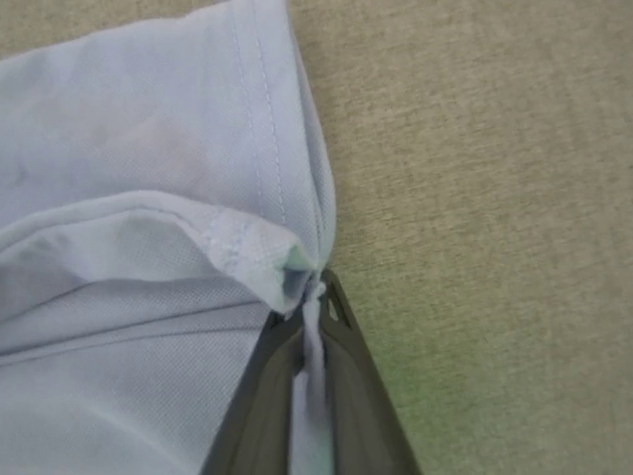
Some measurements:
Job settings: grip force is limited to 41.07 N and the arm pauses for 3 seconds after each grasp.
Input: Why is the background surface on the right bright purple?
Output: It isn't purple; it's tan with a greenish tint.
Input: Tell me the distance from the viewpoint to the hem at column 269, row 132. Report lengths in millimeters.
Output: The hem at column 269, row 132 sits about 100mm away.
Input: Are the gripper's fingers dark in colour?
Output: Yes, they are dark.
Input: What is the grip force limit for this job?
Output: The grip force is limited to 41.07 N.
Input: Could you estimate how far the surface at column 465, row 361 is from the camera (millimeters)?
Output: About 107mm from the camera.
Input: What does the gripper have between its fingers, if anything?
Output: It is pinching the edge of a pale bluish-white piece of fabric.
